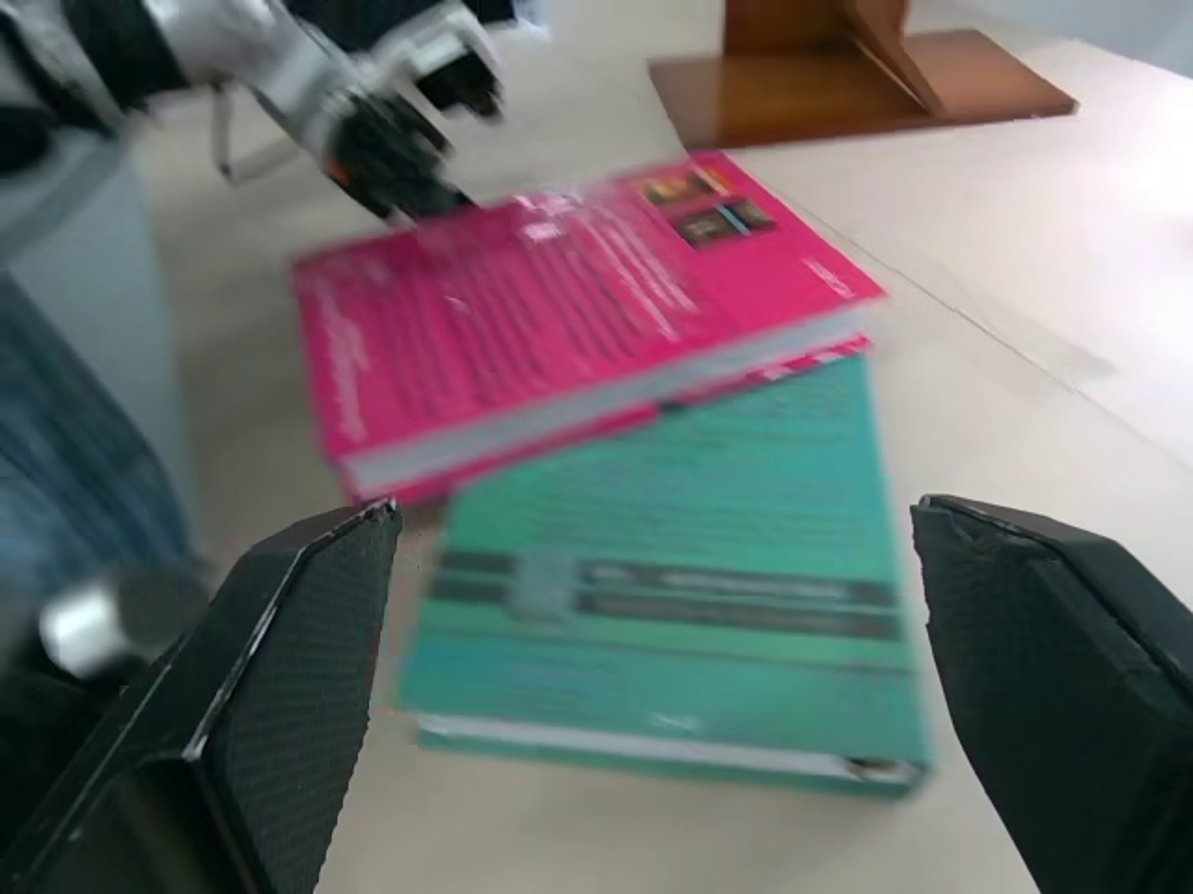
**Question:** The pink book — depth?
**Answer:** 32.8 cm

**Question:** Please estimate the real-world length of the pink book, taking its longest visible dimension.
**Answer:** 24.3 cm

